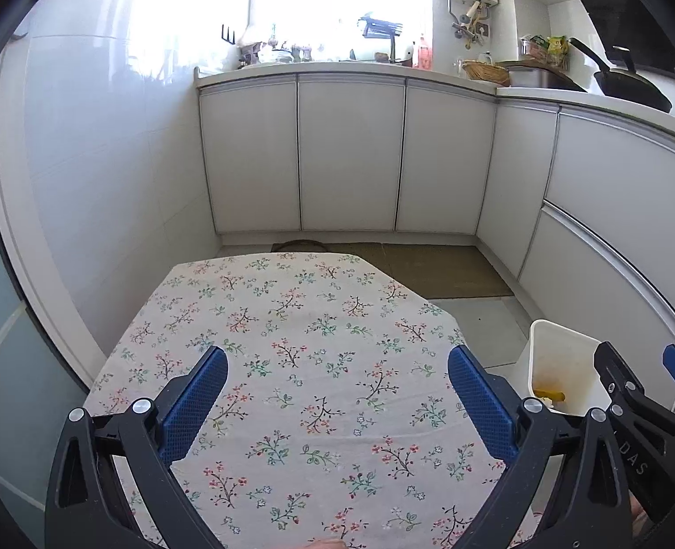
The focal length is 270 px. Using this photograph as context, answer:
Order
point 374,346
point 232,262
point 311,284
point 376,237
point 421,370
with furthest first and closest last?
1. point 376,237
2. point 232,262
3. point 311,284
4. point 374,346
5. point 421,370

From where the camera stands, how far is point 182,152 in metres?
0.784

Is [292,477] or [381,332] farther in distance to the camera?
[381,332]

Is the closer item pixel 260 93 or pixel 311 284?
pixel 311 284

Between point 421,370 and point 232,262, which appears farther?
point 232,262

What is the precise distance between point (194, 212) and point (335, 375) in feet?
2.903

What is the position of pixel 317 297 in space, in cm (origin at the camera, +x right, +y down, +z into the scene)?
(-3.5, 4.2, 49.1)

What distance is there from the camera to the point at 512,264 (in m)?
0.875

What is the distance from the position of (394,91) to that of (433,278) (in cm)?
73.7

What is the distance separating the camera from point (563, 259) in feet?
1.943

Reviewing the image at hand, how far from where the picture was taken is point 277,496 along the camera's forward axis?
212mm

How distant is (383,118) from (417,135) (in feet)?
0.482

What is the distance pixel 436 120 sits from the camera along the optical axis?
0.882 meters

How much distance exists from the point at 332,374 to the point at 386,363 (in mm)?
81

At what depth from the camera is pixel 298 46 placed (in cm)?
114.0

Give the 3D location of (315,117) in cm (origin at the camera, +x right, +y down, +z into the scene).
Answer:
(-8.3, -57.9, 88.7)

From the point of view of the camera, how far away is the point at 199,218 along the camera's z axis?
97.1cm

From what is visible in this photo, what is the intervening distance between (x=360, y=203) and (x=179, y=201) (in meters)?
0.705

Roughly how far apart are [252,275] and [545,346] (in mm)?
635

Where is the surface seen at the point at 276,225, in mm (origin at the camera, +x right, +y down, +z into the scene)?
(-261, -210, 1139)

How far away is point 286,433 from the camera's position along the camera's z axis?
281mm

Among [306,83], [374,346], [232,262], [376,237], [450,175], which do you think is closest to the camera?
[374,346]

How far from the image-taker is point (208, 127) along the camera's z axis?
0.878 metres
